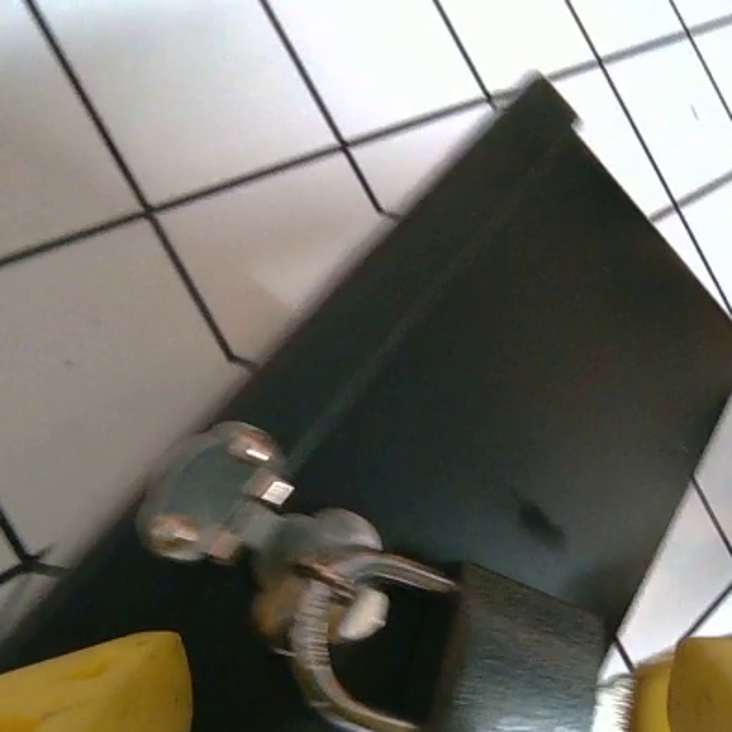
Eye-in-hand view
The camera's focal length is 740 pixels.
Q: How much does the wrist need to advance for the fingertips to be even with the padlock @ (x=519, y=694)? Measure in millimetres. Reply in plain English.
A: About 17 millimetres along the axis.
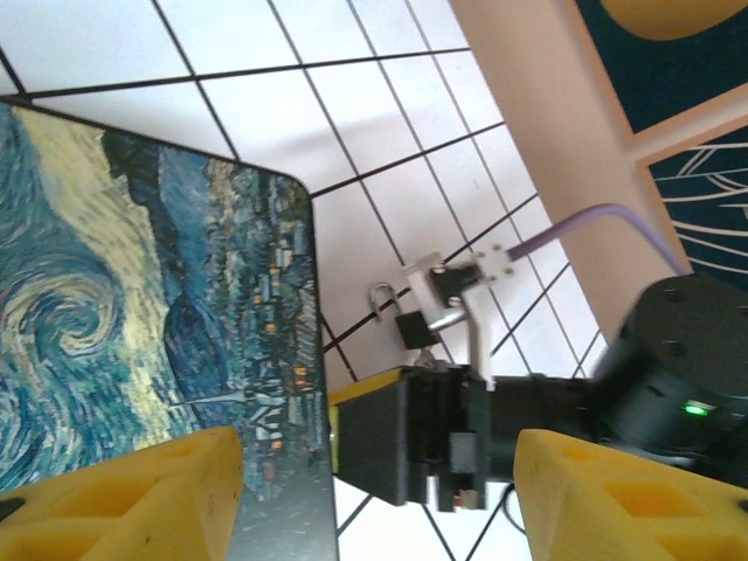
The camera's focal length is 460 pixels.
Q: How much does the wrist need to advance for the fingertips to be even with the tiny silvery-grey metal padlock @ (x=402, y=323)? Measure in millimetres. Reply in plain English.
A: About 244 millimetres along the axis.
